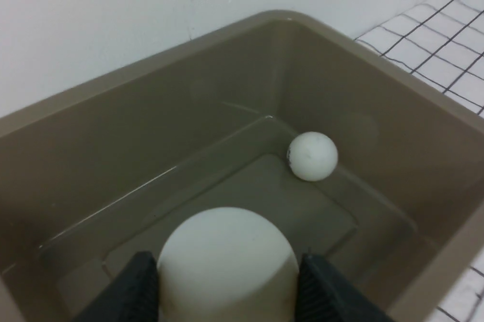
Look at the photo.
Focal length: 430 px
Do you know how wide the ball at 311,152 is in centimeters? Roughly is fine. 4
